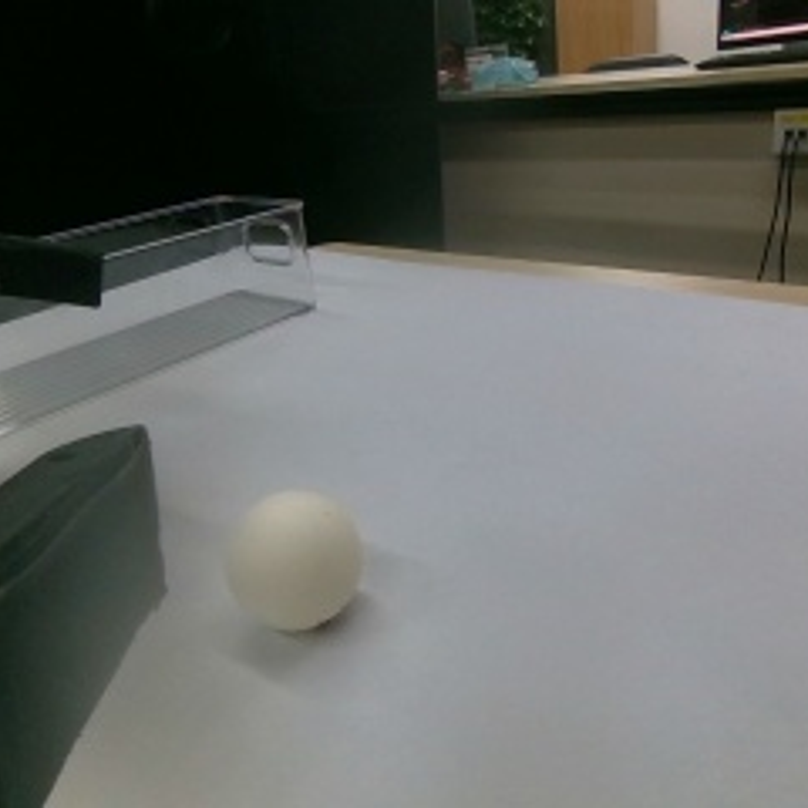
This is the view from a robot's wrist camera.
the cream-white ball at [294, 550] distance from viewpoint: 8 inches
